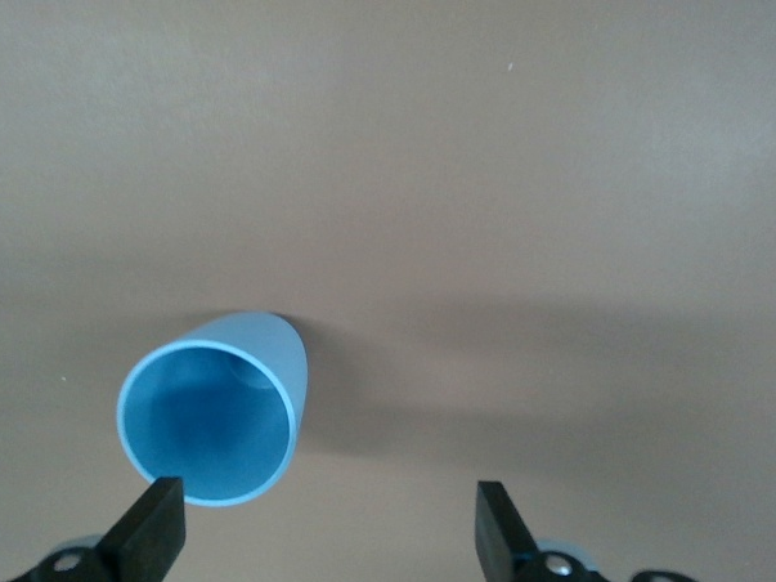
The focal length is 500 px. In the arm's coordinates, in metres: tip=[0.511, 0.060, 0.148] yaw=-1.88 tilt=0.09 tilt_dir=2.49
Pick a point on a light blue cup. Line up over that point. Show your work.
Light blue cup: at (211, 406)
Where the gripper would land: (355, 355)
Error right in the picture ≈ -0.080 m
Error up in the picture ≈ -0.018 m
Picture right, in the arm's axes = (cos(yaw), sin(yaw)) = (cos(-1.88), sin(-1.88)) = (-0.304, -0.953)
Picture up, in the arm's axes = (-sin(yaw), cos(yaw)) = (0.953, -0.304)
Move = error right × picture right + error up × picture up = -0.080 × (-0.304, -0.953) + (-0.018) × (0.953, -0.304) = (0.007, 0.082) m
Goal = tip + move = (0.511, 0.060) + (0.007, 0.082) = (0.518, 0.142) m
Distance to move = √(0.007² + 0.082²) = 0.082 m
Lined up to begin with (within 0.02 m)? 0.082 ≥ 0.02, so no
